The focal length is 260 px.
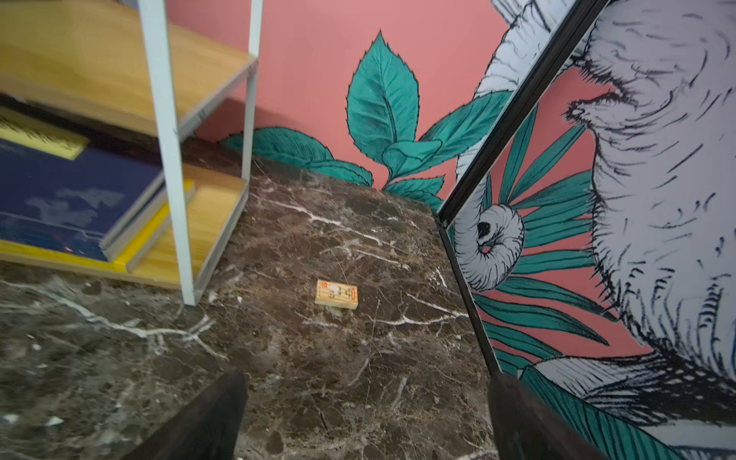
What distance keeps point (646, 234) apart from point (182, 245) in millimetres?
497

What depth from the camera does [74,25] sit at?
0.703 ft

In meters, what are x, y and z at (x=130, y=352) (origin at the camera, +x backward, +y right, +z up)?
(-0.254, -0.231, -0.105)

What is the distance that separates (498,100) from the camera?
514mm

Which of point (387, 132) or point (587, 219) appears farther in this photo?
point (387, 132)

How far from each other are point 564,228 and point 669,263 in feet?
0.407

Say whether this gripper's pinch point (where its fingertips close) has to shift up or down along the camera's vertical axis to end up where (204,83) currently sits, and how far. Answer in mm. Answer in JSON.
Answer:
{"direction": "up", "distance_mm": 176}

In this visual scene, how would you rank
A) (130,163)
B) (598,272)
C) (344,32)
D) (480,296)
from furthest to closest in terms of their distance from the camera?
(480,296), (344,32), (598,272), (130,163)

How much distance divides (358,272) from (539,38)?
49.3cm

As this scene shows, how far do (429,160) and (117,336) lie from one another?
0.579 meters

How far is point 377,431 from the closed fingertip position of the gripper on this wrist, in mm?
239

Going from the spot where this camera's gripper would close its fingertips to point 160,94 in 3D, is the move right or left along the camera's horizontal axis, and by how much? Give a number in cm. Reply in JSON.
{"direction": "left", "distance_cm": 12.1}

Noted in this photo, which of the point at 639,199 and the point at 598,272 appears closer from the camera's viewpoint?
the point at 639,199

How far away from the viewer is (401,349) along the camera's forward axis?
1.173 ft

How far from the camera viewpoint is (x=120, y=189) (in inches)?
10.85

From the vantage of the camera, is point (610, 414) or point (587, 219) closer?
point (610, 414)

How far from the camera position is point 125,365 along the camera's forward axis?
0.809ft

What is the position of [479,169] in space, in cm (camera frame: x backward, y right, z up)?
(-58.6, 26.0, 14.6)

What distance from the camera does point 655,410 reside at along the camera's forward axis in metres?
0.265

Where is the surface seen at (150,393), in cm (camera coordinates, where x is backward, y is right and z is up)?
(-23.9, -19.9, -13.4)

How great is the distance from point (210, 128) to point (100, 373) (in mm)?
434

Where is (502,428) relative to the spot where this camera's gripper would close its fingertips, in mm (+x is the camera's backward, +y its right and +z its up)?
(11, 45, -7)

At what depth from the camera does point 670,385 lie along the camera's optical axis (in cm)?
25.9

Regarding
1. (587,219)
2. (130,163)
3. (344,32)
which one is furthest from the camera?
(344,32)

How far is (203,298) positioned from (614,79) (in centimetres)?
61.8

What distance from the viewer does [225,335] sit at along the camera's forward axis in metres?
0.293

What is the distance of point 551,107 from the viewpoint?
1.500 ft
